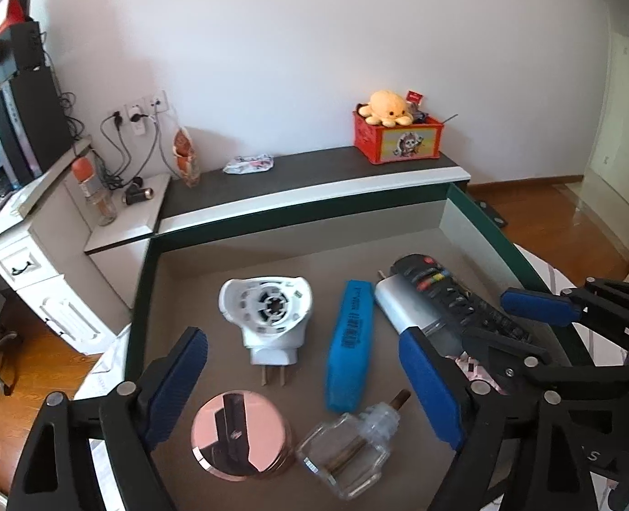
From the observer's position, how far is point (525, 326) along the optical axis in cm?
16.7

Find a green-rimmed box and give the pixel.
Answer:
(144, 273)

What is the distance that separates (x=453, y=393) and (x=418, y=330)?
38 millimetres

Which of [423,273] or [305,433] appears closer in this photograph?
[305,433]

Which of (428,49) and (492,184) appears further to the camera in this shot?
(492,184)

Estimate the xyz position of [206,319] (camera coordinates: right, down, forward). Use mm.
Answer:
(-87, 52, 210)

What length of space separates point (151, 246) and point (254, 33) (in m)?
0.979

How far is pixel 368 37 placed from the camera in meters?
0.858

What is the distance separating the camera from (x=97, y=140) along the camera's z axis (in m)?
0.814

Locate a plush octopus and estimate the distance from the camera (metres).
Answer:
(386, 107), 0.901 metres

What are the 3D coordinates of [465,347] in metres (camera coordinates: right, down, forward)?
(0.086, 0.052, 0.137)

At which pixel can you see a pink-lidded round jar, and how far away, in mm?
(241, 437), 104 mm

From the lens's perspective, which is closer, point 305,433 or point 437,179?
point 305,433

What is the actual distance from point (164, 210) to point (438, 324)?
973 millimetres

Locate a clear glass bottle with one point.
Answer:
[344, 451]

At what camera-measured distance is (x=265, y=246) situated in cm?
23.9

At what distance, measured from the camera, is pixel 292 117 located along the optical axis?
103.3 centimetres

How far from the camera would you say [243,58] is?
0.817 meters

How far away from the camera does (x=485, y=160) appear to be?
1436mm

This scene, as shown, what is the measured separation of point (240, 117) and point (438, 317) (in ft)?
3.471

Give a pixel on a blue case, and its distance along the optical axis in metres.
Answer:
[351, 346], 0.175 metres

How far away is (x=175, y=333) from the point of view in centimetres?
19.9

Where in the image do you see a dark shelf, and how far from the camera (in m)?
(307, 173), 0.998 m
